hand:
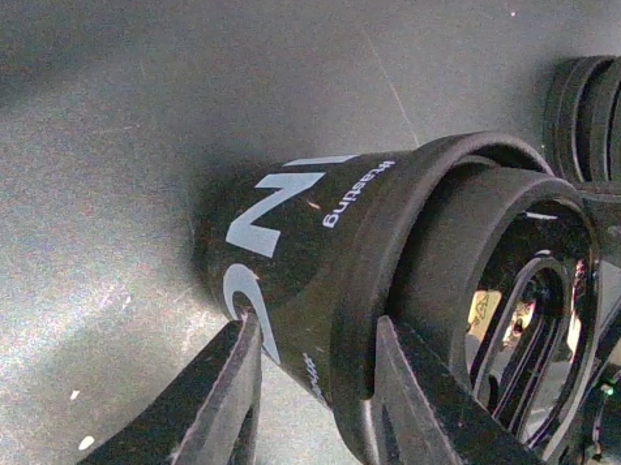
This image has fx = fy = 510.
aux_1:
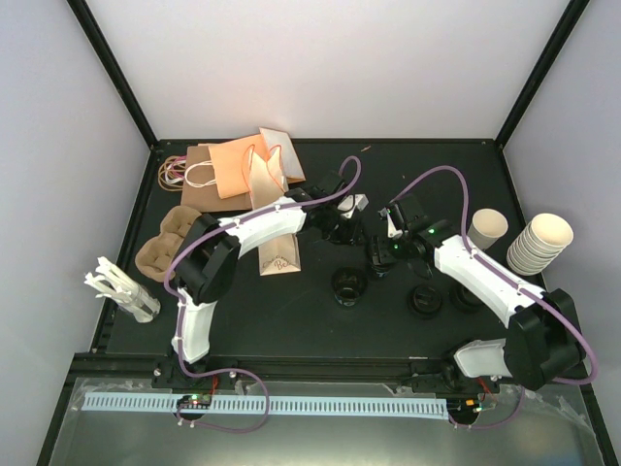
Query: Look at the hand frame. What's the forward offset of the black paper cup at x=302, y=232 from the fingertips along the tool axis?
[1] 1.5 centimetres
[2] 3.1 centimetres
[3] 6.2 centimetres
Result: [2]
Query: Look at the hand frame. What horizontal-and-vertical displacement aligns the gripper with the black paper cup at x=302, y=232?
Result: Left: 0.4 centimetres / up: 0.6 centimetres
